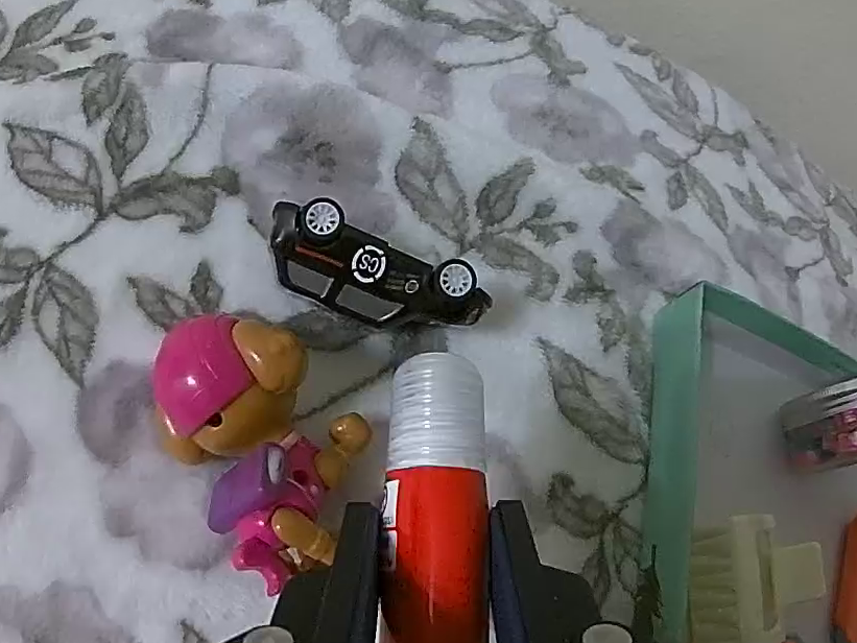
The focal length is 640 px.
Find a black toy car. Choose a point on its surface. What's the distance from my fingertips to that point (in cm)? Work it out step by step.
Where the fingertips would meet: pixel (424, 525), depth ≈ 13.1 cm
Black toy car: pixel (327, 259), depth ≈ 18.6 cm
Forward = object depth − fingertip depth = 18.6 − 13.1 = 5.5 cm
Right of the fingertips ≈ -2.9 cm
Down from the fingertips ≈ -6.4 cm
Total distance = √(forward² + right² + down²) = √(5.5² + (-2.9)² + (-6.4)²) = 8.9 cm
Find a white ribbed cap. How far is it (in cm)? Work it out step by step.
Pixel: (437, 420)
Opposite edges: (391, 411), (483, 411)
Apparent size = 483 − 391 = 92 px
True size ≈ 1.8 cm
Depth = focal length × true size ÷ apparent size = 640 × 1.8 ÷ 92 = 12.5 cm
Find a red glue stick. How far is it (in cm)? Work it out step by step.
Pixel: (431, 585)
Opposite edges: (383, 550), (484, 550)
Apparent size = 484 − 383 = 101 px
True size ≈ 1.8 cm
Depth = focal length × true size ÷ apparent size = 640 × 1.8 ÷ 101 = 11.4 cm
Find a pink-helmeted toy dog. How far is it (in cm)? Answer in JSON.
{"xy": [229, 377], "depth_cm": 15.7}
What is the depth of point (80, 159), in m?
0.197
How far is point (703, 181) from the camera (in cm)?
31.1
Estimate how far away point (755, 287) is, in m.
0.293
